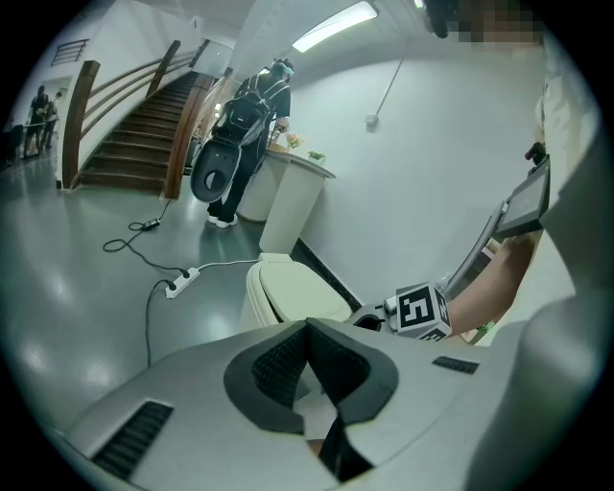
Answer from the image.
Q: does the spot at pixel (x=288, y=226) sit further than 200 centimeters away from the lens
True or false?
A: False.
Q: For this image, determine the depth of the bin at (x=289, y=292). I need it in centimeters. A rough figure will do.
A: 34 centimeters.
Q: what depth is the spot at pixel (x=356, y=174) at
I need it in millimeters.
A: 1096 millimeters.
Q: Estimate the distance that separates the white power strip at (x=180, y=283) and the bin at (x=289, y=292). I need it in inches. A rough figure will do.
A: 26 inches.
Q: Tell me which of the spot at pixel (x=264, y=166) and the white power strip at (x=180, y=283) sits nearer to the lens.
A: The white power strip at (x=180, y=283).
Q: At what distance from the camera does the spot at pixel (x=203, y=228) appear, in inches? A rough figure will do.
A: 43 inches.
